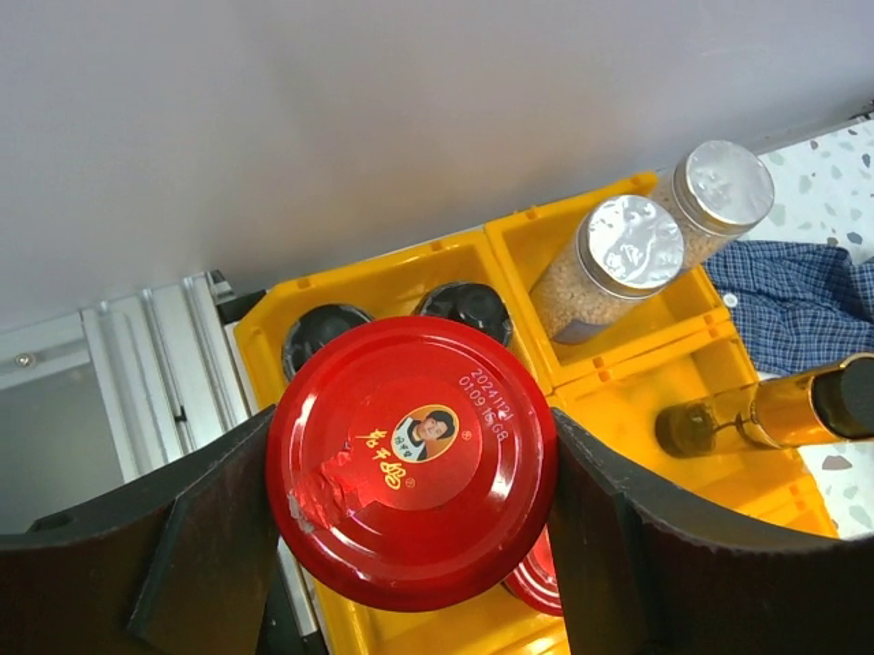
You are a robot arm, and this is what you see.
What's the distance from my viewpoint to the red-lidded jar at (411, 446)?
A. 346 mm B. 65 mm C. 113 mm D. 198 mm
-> C.
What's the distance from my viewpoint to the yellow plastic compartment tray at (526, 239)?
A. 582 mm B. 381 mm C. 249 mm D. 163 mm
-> B.
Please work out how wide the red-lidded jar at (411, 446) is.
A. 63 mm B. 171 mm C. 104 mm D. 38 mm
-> A.
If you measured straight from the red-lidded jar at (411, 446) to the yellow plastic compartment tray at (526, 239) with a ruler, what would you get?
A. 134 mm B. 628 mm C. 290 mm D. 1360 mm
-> C.
